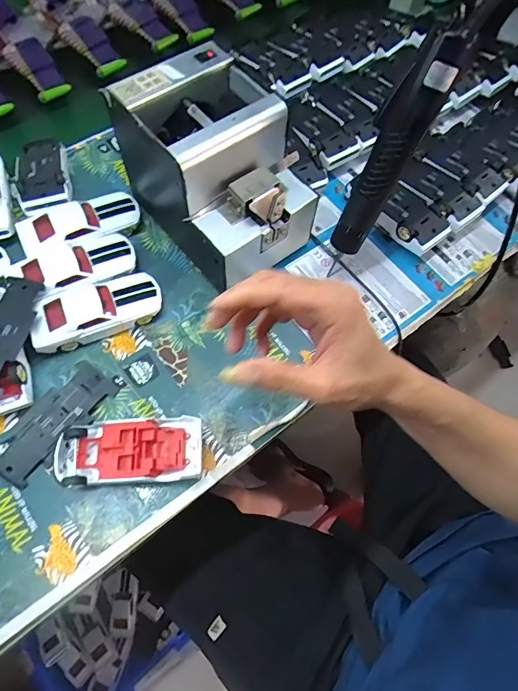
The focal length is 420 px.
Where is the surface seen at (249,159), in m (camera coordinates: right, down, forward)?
(-0.010, -0.186, 0.420)

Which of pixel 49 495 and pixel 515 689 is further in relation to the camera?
pixel 49 495

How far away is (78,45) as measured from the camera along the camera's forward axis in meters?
0.602

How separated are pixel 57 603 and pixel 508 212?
64.5 centimetres

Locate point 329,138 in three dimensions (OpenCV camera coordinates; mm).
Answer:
(89, -262, 532)

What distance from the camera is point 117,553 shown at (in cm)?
35.6

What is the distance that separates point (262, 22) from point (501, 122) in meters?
0.399

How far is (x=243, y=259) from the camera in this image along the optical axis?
47.8 centimetres

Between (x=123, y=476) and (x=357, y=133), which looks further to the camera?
(x=357, y=133)

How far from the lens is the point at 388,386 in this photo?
288mm

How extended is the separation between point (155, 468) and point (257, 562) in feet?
0.806

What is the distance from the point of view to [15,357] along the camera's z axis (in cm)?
39.2

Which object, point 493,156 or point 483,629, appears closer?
point 483,629

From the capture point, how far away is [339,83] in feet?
1.980

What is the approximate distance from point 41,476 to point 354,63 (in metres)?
0.677

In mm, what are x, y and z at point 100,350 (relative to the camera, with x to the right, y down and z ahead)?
(-164, 5, 435)

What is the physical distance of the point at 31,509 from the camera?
36.9cm

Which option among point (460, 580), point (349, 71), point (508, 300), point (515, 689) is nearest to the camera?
point (515, 689)

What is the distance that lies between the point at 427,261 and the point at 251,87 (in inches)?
10.75

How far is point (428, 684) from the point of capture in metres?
0.344

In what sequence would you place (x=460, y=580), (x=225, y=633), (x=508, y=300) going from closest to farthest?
1. (x=460, y=580)
2. (x=225, y=633)
3. (x=508, y=300)

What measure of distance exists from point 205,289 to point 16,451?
0.243 metres

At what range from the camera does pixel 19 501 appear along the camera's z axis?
37.1cm
